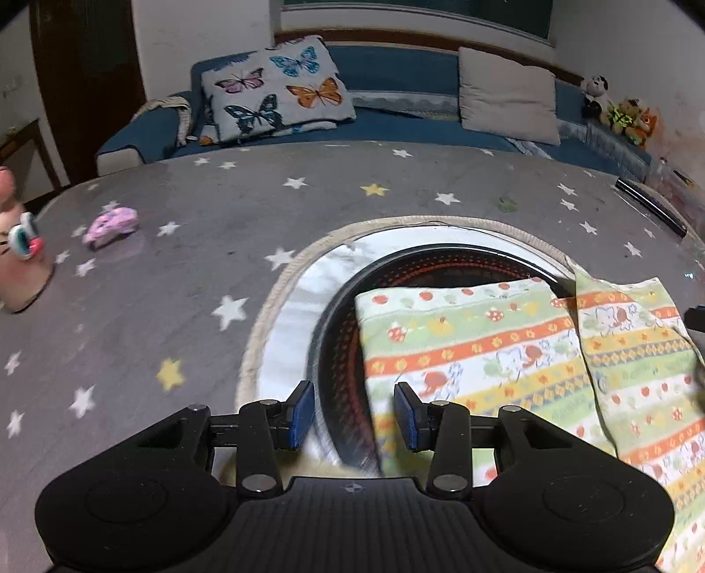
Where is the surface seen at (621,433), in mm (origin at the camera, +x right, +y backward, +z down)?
(172, -146, 80)

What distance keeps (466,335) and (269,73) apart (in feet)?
4.74

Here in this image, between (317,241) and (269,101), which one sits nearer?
(317,241)

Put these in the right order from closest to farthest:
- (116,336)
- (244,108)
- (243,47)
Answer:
(116,336) < (244,108) < (243,47)

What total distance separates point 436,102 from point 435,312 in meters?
1.65

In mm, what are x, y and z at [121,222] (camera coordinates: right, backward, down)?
(-230, -253, -85)

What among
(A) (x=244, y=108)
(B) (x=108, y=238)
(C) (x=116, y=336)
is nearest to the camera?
(C) (x=116, y=336)

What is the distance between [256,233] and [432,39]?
199.3 cm

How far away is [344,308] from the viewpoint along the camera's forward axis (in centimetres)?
22.1

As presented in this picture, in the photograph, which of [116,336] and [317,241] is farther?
[317,241]

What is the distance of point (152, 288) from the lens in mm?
224

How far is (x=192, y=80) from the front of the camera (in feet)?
3.91

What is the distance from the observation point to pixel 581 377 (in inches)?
7.11

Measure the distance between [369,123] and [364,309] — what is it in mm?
1355

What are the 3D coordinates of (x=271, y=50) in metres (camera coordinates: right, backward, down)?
(-0.383, -1.115, -1.182)

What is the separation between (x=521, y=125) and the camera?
1.31m

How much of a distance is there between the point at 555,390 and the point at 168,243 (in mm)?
328

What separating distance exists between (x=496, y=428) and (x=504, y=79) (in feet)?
5.83

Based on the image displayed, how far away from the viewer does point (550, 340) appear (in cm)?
20.1

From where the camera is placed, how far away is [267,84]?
111.3 centimetres

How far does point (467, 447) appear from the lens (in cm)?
7.5

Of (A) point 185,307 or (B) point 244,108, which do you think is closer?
(A) point 185,307

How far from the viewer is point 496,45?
1533mm
